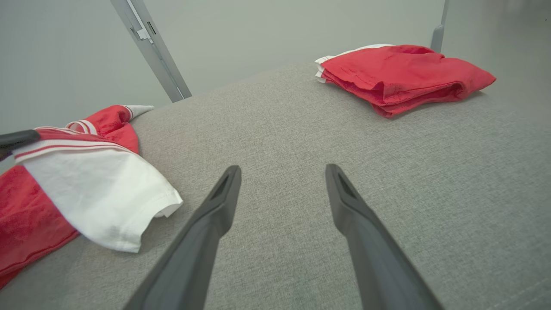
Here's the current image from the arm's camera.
Question: Which object lies further away from the lens, the sleeve seen at (99, 194) or the folded red garment seen at (400, 75)?
Answer: The folded red garment.

Question: Along the viewing direction, how far away is pixel (236, 236)?
Answer: About 17.7cm.

Question: pixel (208, 27) further than 140cm from cam
True or false?
Answer: False.

